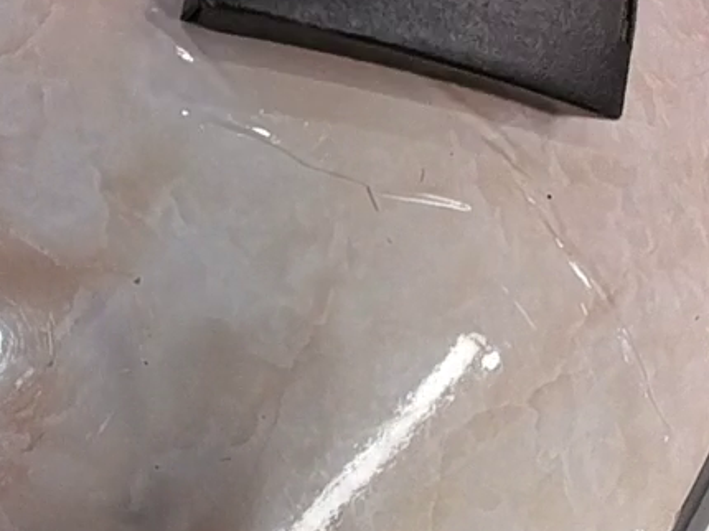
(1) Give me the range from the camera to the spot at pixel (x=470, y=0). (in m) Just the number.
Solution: 0.149
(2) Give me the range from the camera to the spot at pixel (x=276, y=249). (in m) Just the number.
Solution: 0.140
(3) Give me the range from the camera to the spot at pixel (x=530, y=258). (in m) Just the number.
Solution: 0.172
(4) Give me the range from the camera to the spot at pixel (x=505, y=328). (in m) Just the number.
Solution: 0.164
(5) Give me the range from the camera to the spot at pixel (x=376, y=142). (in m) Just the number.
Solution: 0.157
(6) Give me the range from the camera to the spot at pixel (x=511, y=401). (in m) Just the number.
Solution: 0.160
